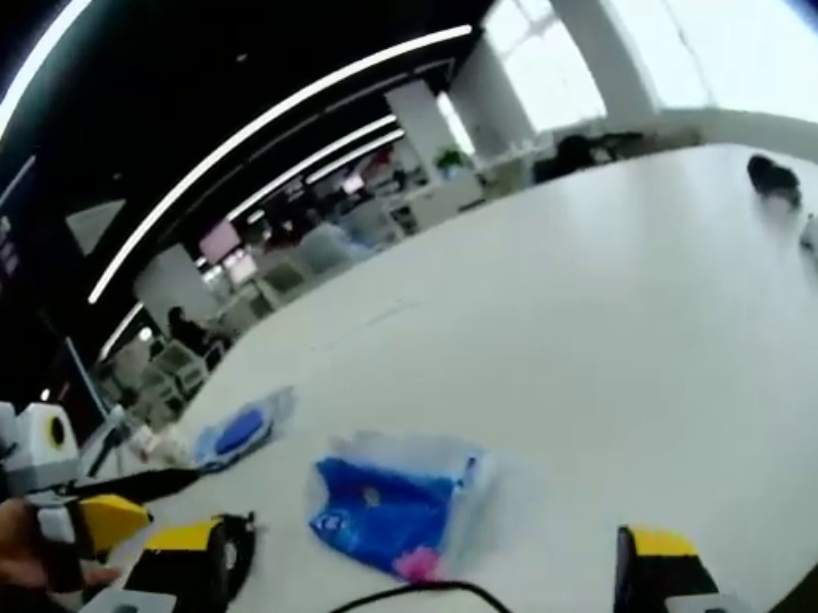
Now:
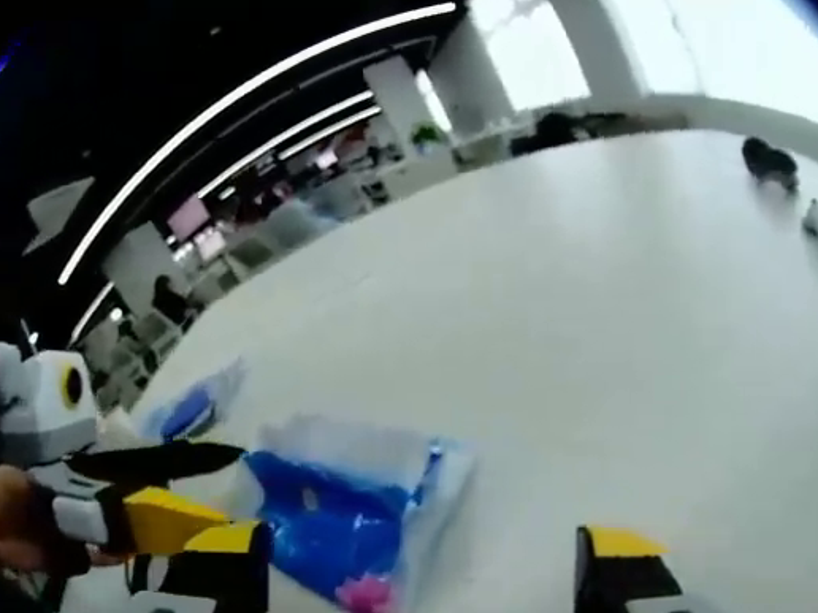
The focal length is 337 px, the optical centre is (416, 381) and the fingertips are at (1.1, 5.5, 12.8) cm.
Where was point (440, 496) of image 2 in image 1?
[474, 492]
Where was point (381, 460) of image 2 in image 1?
[430, 462]
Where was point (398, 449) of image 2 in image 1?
[445, 452]
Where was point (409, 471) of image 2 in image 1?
[453, 470]
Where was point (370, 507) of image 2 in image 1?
[422, 499]
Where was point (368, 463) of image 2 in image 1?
[420, 465]
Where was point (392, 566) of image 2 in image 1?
[440, 542]
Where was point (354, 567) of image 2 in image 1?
[408, 546]
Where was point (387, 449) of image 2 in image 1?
[436, 452]
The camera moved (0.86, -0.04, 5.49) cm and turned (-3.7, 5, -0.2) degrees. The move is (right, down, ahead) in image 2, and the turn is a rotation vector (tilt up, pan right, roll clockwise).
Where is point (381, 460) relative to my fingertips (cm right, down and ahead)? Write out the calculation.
Same point in image 1: (430, 462)
Lens distortion: small
Corrected for the turn = (430, 462) rotated by (3.7, -5, 0.2) degrees = (400, 439)
Parallax in y = 439 - 460 = -21 px
Pixels from centre = 439 - 381 = 58 px
Depth = (focal length × move down - pixels from centre × move ahead) / parallax = (337 × (-0.04) - 58 × 5.49) / (-21) = (-13.48 - 318.42) / (-21) = -331.9 / (-21) = 15.8 cm
Right of the camera = (x - centre x) × depth / focal length = (381 - 416) × 15.8 / 337 = -1.6 cm
Down from the camera = (y - centre y) × depth / focal length = (460 - 381) × 15.8 / 337 = 3.7 cm
From the fingertips = (right, down, depth) - fingertips = (-1.6, 3.7, 15.8) - (1.1, 5.5, 12.8) = (-2.7, -1.8, 3.0) cm
Between the fingers? no
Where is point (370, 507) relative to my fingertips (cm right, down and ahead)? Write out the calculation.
Same point in image 1: (422, 499)
Lens distortion: small
Corrected for the turn = (422, 499) rotated by (3.7, -5, 0.2) degrees = (392, 475)
Parallax in y = 475 - 507 = -32 px
Pixels from centre = 475 - 381 = 94 px
Depth = (focal length × move down - pixels from centre × move ahead) / parallax = (337 × (-0.04) - 94 × 5.49) / (-32) = (-13.48 - 516.06) / (-32) = -529.54 / (-32) = 16.5 cm
Right of the camera ≈ -2.4 cm
Down from the camera ≈ 6.6 cm
From the fingertips = (right, down, depth) - fingertips = (-2.4, 6.6, 16.5) - (1.1, 5.5, 12.8) = (-3.5, 1.1, 3.7) cm
Between the fingers? no
